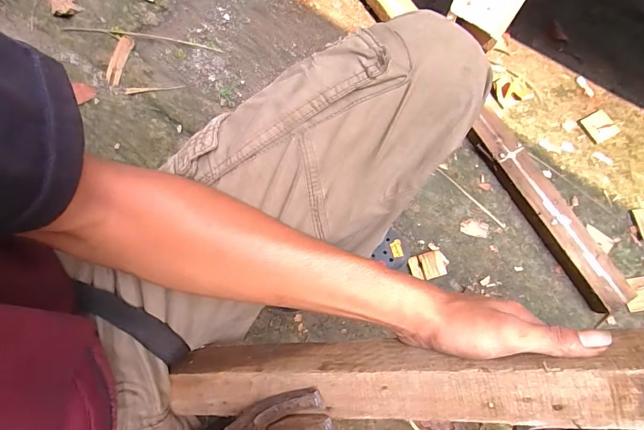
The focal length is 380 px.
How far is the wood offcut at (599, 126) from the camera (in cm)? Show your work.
Edges: (586, 136), (614, 121)
Actual span: about 6.6 cm
Apparent span = sqrt((614 - 586)^2 + (136 - 121)^2) = 32 px
Depth = focal length * actual span / apparent span = 380 * 6.6 / 32 = 78.4 cm
